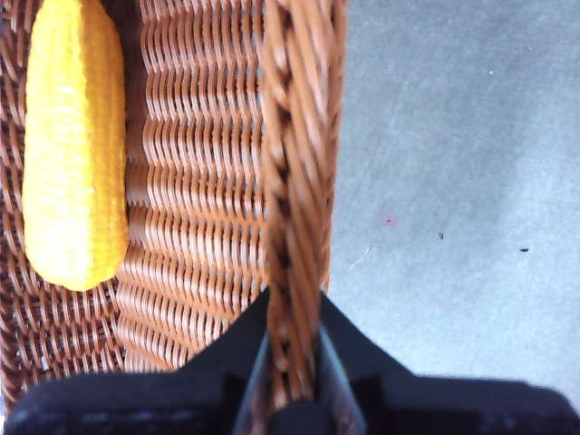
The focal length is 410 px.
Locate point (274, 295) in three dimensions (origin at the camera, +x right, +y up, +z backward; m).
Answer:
(-0.006, -0.020, -0.100)

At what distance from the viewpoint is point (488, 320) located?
292 millimetres

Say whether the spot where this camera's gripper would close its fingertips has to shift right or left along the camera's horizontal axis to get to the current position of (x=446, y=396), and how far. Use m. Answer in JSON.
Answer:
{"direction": "right", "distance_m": 0.020}

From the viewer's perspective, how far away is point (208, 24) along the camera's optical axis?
0.175 metres

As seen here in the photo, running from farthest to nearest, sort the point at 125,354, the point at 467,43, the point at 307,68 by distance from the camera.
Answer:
the point at 467,43 > the point at 125,354 > the point at 307,68

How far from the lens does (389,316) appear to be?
0.309m

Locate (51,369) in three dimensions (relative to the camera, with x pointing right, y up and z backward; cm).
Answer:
(-13.6, -8.5, -22.6)

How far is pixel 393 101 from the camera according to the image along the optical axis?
0.286 metres

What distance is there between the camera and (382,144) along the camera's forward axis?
291 mm

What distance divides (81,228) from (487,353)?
0.903 feet

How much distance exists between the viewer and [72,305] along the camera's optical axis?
23.2 centimetres

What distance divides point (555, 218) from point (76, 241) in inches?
11.26

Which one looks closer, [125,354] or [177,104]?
[177,104]

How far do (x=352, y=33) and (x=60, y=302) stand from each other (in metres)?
0.251

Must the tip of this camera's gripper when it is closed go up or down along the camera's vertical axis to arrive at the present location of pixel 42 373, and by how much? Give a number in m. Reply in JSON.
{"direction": "down", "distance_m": 0.061}

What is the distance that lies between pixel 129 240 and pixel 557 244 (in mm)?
270

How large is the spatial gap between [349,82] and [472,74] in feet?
0.266

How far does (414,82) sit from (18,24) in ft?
0.771

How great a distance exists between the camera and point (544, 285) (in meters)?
0.280

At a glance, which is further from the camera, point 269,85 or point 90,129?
point 90,129

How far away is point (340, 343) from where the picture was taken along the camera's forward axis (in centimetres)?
9.2

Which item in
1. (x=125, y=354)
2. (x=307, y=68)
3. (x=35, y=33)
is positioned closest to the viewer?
(x=307, y=68)

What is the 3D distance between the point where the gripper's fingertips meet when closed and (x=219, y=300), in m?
0.065

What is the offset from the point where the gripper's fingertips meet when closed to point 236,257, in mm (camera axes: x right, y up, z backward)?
(-27, 8, -45)

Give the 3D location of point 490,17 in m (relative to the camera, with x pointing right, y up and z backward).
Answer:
(0.125, 0.128, -0.265)

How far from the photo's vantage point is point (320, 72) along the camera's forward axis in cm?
9.0

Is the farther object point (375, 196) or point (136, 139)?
point (375, 196)
